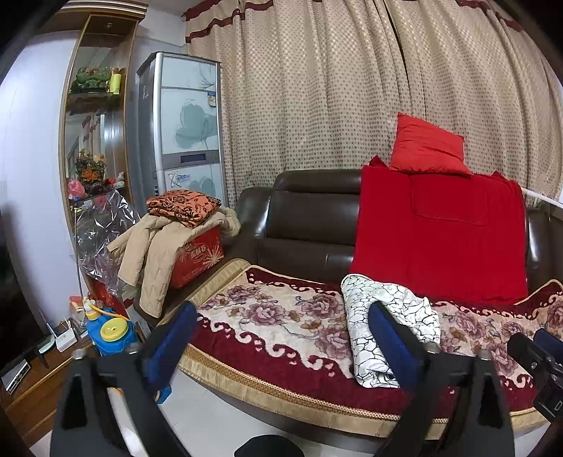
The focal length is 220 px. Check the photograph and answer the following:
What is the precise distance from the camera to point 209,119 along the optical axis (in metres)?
1.116

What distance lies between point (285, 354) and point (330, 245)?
52.3 cm

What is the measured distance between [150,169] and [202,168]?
1.042ft

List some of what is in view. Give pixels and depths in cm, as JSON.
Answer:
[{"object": "red box", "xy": [198, 257], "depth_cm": 79.4}, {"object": "beige coat", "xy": [155, 252], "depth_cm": 62.0}]

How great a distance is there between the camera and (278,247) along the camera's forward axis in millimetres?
993

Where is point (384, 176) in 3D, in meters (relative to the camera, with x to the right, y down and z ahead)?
(0.449, -0.283, 0.838)

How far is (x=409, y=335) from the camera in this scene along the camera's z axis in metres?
0.076

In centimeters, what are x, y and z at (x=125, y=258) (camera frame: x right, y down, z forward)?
(-52.8, 5.8, 59.3)

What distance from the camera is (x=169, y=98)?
0.861m

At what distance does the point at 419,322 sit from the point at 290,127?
1103 millimetres

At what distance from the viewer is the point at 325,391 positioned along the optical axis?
387 mm

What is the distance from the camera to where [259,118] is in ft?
3.710

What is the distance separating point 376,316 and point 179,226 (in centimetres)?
73.3

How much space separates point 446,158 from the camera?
703mm

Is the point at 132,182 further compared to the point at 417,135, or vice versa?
the point at 132,182

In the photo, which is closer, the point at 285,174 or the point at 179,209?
the point at 179,209

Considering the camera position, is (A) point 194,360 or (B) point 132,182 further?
(B) point 132,182

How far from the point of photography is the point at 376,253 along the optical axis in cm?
77.5
